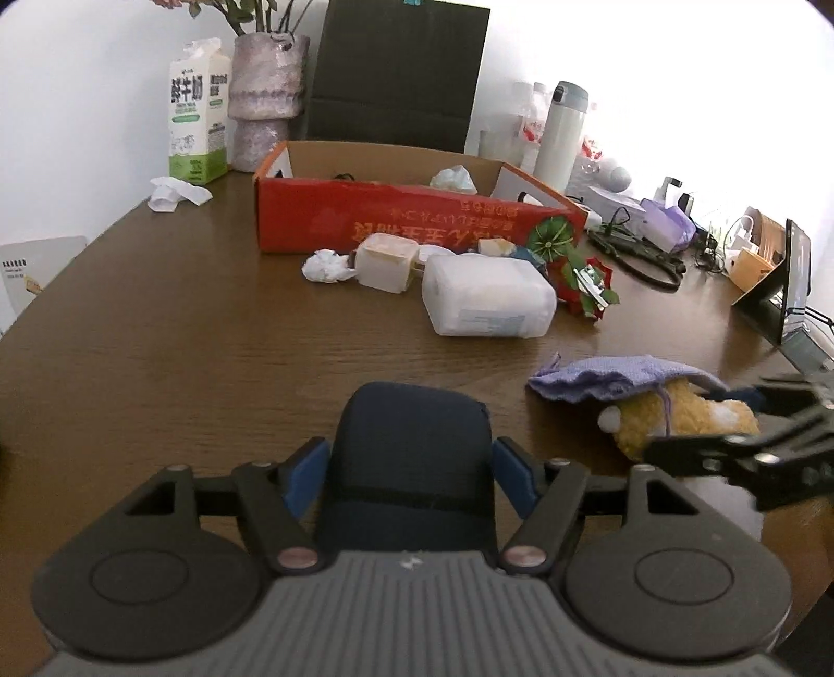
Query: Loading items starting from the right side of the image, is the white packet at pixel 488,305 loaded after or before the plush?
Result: After.
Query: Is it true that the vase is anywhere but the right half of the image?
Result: Yes.
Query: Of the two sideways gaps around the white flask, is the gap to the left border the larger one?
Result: Yes.
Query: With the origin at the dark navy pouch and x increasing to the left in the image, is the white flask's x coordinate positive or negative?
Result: Negative.
